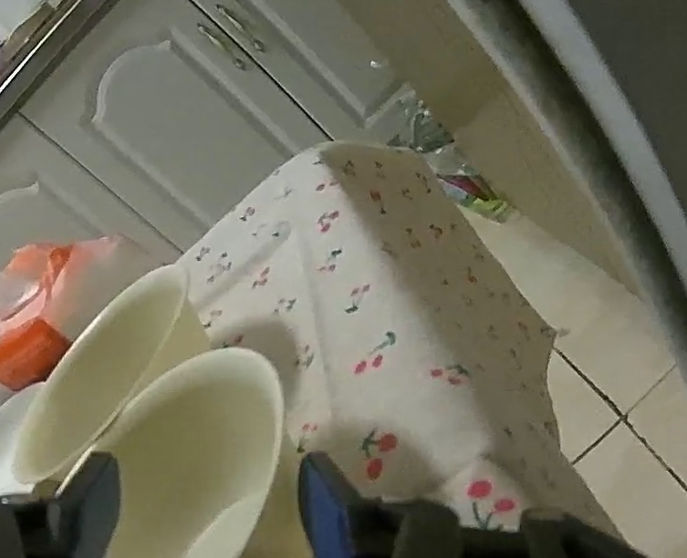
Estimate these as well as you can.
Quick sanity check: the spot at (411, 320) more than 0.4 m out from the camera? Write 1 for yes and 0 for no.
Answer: 0
